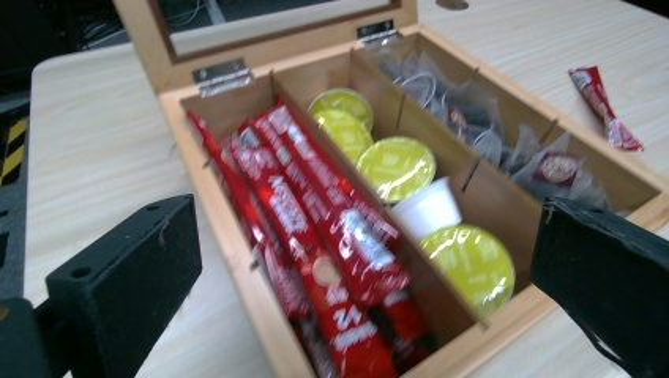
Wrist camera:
The scene depth at the red packets at [316, 237] is 6.8 inches.
Looking through the camera, the surface at [384, 117] is about 10.4 inches away.
Of the surface at [485, 259] and the surface at [289, 106], the one sitting further away is the surface at [289, 106].
The surface at [205, 54] sits 9.4 inches from the camera.
The surface at [617, 93] and the surface at [489, 221] differ in depth, and the closer of them is the surface at [489, 221].
The scene depth at the surface at [428, 122] is 8.9 inches.
The segment joining the red packets at [316, 237] and the surface at [485, 259] has a length of 3.6 inches.
